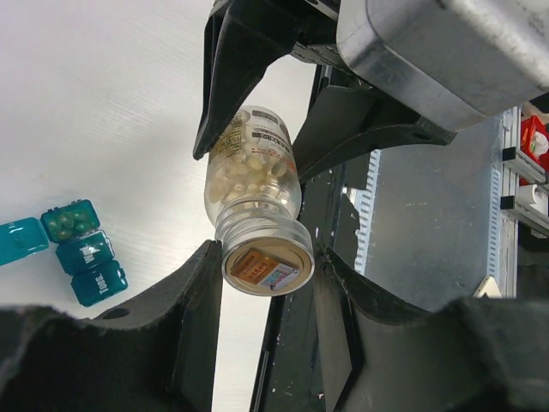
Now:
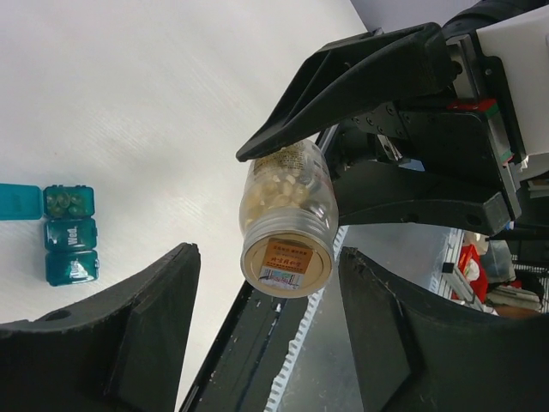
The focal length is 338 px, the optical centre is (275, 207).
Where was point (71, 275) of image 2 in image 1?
[101, 291]
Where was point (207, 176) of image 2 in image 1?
hidden
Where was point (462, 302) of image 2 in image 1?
[534, 187]
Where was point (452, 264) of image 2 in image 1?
[513, 149]
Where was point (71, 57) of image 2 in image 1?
[13, 67]
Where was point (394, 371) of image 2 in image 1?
on the gripper
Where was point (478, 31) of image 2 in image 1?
out of view
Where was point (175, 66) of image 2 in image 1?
[129, 35]
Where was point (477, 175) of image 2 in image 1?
moved
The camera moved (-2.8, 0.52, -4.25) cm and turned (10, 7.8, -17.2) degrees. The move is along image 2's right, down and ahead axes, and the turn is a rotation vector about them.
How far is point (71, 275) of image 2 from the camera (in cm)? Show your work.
Same point in image 1: (101, 291)
Lens distortion: small
Without the rotation = (101, 291) rotated by (-10, -7.8, 17.2) degrees = (-2, 295)
Disparity in x = -2 - 71 = -73 px
Pixels from centre = -2 - 275 = -277 px
Depth = (focal length * move right - pixels from centre * move ahead) / disparity = (338 * (-2.8) - (-277) * (-4.25)) / (-73) = (-946.4 - 1177.25) / (-73) = -2123.65 / (-73) = 29.1 cm
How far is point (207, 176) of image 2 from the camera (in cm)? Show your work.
Same point in image 1: hidden, so can't triangulate
Estimated depth ≈ 41.3 cm
